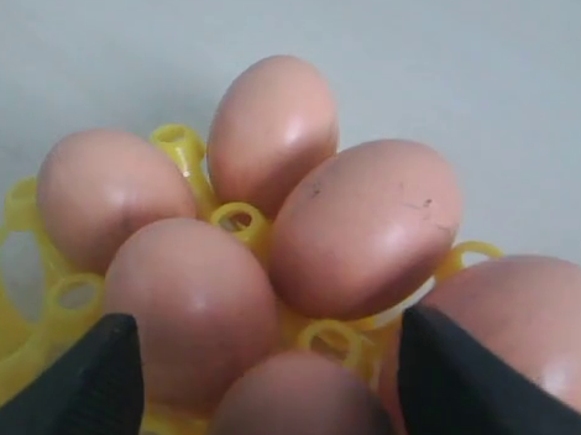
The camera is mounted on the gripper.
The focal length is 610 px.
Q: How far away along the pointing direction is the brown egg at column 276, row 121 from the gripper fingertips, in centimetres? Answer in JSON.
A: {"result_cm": 7.9}
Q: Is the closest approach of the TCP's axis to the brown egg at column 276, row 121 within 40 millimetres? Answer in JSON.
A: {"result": true}
